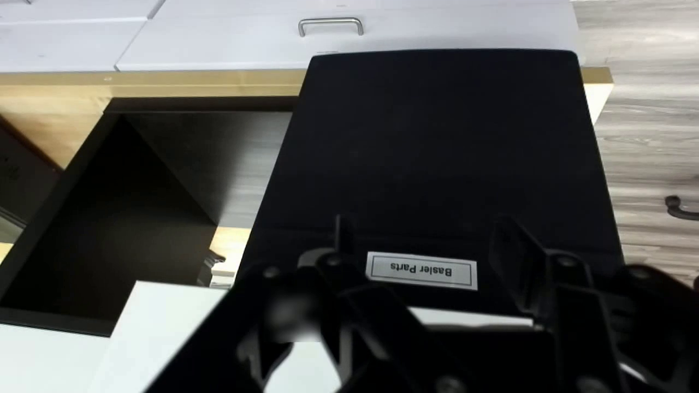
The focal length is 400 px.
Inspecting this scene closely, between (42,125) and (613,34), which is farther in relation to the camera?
(613,34)

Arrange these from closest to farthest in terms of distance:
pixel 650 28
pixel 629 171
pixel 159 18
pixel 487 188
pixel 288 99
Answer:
pixel 487 188 < pixel 288 99 < pixel 159 18 < pixel 650 28 < pixel 629 171

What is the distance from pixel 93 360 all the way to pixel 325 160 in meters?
0.347

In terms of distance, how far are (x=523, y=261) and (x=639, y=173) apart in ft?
7.624

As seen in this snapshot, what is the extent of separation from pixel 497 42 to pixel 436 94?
0.240 m

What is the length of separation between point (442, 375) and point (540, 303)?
70 mm

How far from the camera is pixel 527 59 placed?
470mm

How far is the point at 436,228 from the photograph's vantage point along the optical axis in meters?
0.349

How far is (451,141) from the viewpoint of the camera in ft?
1.340

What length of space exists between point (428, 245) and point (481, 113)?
0.174 meters

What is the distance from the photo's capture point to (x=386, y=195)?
376mm

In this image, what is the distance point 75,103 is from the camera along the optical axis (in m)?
0.754

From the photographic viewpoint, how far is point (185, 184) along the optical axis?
86.5 cm

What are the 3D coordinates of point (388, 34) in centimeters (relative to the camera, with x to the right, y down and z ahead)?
(6.2, -27.2, 66.8)

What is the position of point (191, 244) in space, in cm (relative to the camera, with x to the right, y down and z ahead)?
(-36.5, 10.6, 91.3)

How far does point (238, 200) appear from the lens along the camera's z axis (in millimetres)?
894

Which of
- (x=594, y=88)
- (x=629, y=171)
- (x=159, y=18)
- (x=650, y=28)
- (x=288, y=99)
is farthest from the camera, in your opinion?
(x=629, y=171)

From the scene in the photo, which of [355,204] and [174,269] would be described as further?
[174,269]

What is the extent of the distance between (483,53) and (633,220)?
2388mm

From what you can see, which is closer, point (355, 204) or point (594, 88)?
point (355, 204)

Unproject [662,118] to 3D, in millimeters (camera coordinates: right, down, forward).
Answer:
(1318, -336, 1704)

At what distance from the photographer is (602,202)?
350mm

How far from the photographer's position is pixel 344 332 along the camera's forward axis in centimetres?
10.3
